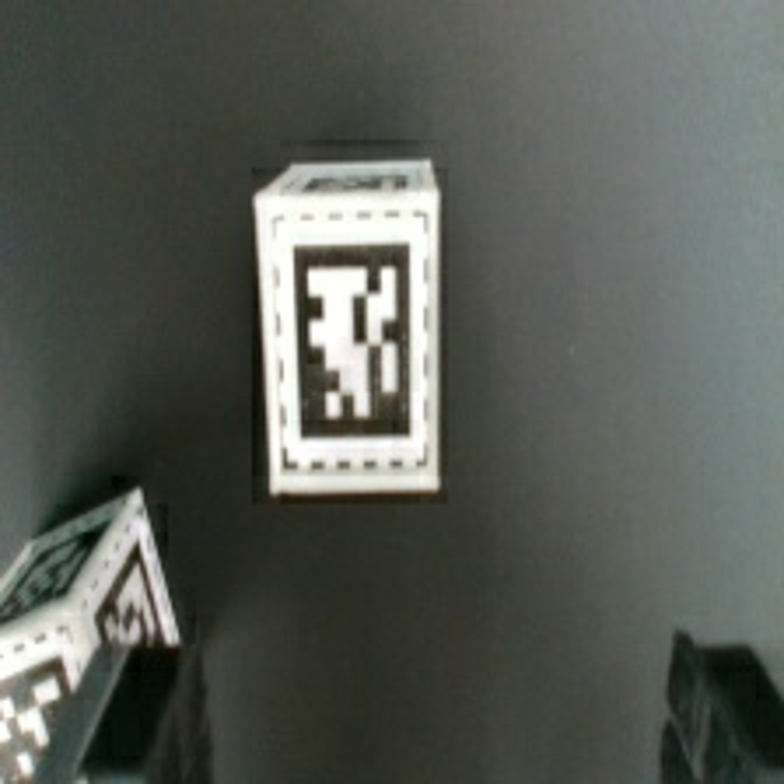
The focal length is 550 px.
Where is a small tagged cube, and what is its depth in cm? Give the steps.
Location: (348, 271)
Endpoints: (264, 327), (439, 327)
Size in pixels = 439 − 264 = 175 px
True size ≈ 3.0 cm
Depth = focal length × true size ÷ size in pixels = 550 × 3.0 ÷ 175 = 9.4 cm
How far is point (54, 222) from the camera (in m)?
0.123
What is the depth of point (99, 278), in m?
0.125
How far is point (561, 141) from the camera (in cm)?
11.8
